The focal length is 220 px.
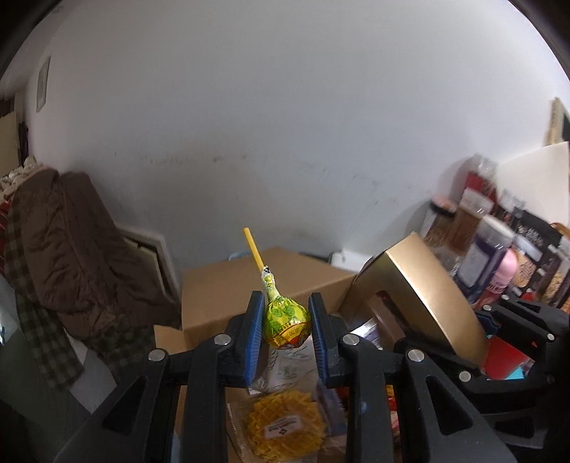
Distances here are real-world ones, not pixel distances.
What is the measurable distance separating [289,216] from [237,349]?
421 millimetres

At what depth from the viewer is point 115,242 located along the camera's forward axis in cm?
51.6

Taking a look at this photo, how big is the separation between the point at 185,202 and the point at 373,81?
0.527m

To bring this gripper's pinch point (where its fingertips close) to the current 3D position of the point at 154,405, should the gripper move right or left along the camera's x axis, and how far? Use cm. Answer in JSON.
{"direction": "left", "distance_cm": 3.8}

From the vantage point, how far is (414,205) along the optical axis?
0.386 metres

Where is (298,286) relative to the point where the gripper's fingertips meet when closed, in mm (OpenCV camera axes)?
(18, 23, 144)

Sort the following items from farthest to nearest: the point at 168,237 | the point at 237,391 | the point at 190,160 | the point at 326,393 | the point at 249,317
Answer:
the point at 168,237 > the point at 190,160 > the point at 237,391 > the point at 326,393 > the point at 249,317

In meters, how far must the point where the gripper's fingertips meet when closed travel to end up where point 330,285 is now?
0.156

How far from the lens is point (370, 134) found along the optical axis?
34.6 cm

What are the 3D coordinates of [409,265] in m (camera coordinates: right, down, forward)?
(0.067, 0.013, 0.103)

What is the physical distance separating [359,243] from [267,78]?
1.304 feet

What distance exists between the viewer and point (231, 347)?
0.074 metres

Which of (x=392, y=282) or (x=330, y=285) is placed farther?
(x=330, y=285)

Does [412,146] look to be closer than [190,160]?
Yes

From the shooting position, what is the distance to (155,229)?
2.095 feet

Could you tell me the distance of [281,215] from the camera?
19.14 inches

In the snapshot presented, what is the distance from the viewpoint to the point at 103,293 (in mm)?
439

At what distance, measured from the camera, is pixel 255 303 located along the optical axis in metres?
0.104

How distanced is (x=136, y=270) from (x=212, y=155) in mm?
441

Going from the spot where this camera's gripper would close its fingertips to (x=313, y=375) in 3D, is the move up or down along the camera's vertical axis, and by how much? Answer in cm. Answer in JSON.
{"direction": "down", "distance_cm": 11.2}

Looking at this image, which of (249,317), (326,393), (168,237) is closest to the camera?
(249,317)

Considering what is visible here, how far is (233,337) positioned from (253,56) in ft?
1.533

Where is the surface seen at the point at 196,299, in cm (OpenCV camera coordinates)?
(-11.5, 7.7, 26.4)

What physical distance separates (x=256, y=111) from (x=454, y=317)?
0.443 metres

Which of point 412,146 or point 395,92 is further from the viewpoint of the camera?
point 412,146

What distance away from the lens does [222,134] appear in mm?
422

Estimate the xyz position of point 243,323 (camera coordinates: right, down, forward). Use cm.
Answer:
(-1.8, 3.6, 8.9)
